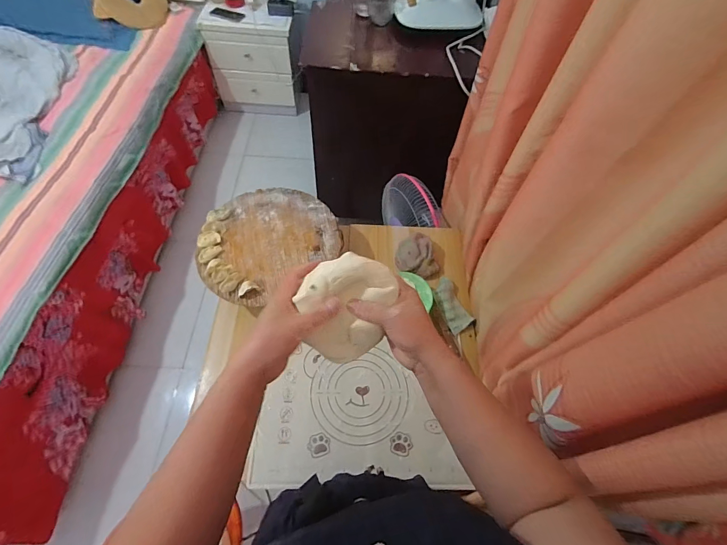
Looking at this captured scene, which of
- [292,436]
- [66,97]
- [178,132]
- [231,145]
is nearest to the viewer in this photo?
[292,436]

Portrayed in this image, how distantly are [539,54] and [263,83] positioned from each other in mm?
1862

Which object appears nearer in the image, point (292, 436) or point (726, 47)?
point (726, 47)

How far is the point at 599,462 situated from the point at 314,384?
60.3 centimetres

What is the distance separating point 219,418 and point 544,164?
0.572 meters

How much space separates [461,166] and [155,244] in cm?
128.2

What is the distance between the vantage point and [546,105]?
1.800ft

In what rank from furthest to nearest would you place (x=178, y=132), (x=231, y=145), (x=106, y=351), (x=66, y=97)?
(x=231, y=145) > (x=178, y=132) > (x=66, y=97) > (x=106, y=351)

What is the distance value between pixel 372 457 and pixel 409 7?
1.323 metres

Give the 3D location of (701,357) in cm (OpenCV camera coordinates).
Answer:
(26.1, 6.6, 26.9)

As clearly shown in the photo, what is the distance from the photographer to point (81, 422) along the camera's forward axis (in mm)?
1149

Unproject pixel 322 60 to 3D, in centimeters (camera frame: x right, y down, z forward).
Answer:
(-12.0, -61.8, 101.4)

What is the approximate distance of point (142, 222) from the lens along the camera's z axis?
4.576 feet

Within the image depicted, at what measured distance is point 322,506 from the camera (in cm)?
43.0

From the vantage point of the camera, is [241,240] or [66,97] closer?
[241,240]

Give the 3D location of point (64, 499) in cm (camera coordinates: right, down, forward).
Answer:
(-92.3, 70.0, 107.3)

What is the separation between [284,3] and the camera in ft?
5.896

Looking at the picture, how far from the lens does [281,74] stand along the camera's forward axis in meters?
1.953

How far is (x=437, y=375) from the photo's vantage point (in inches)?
15.03

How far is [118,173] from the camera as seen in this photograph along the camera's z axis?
1.263m

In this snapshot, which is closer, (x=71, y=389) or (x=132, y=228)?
(x=71, y=389)

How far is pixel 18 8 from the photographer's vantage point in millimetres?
1593

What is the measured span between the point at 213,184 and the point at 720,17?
1.910 metres
